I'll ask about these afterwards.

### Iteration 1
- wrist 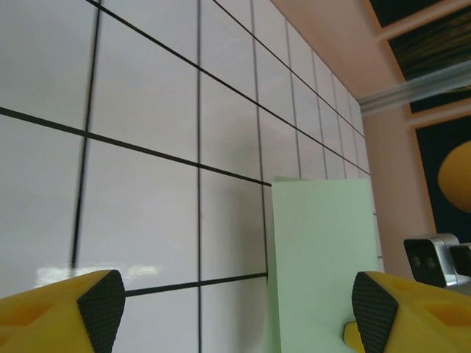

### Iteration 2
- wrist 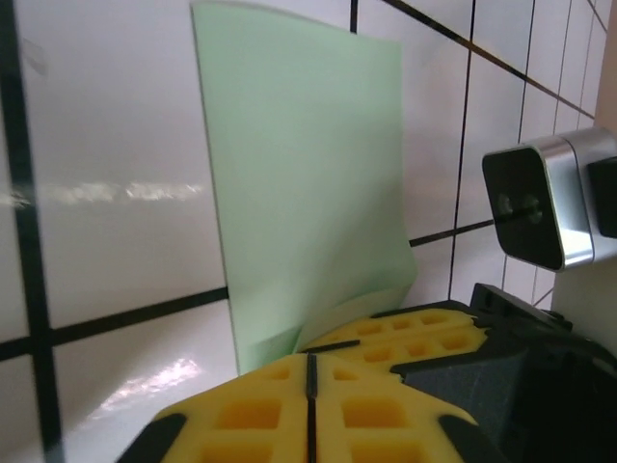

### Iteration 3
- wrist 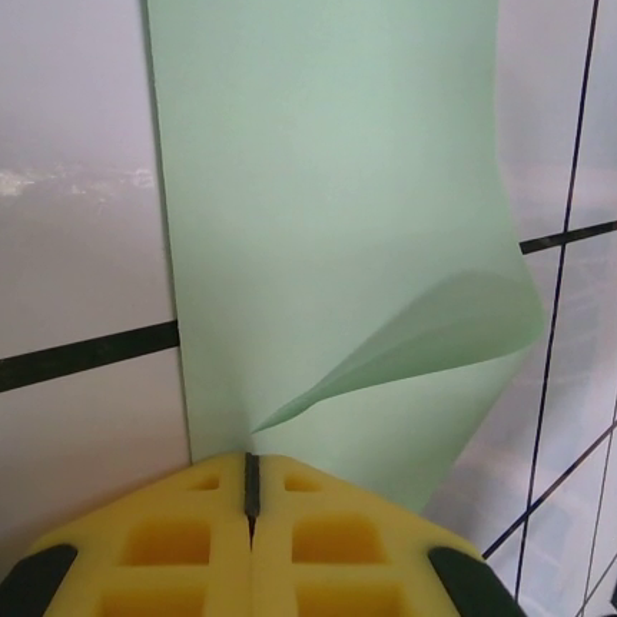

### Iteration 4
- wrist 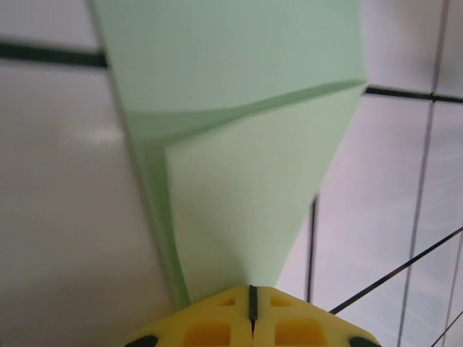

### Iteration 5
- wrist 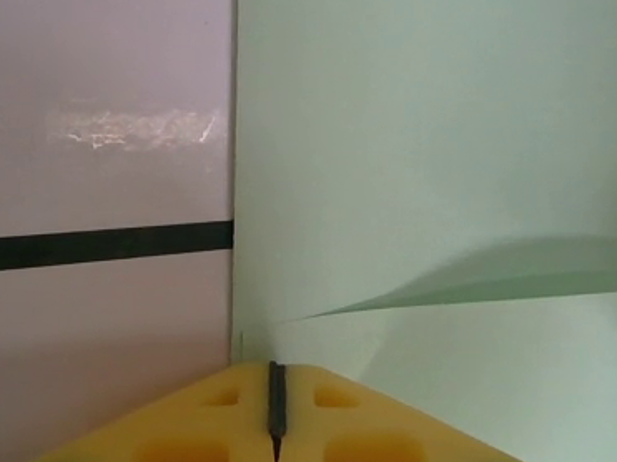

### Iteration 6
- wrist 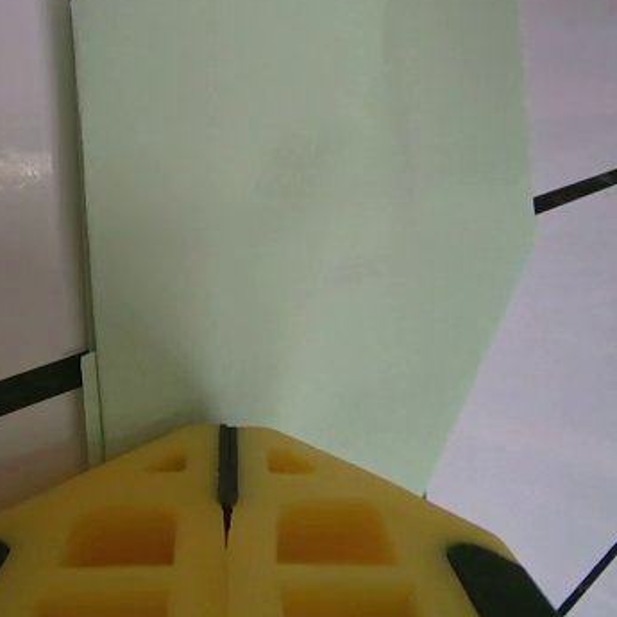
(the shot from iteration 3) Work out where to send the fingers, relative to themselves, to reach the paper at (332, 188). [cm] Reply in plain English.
1.4 cm right, 4.2 cm up and 2.8 cm forward to get there.
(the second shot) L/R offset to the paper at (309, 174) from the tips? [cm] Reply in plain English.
Around 0.1 cm left.
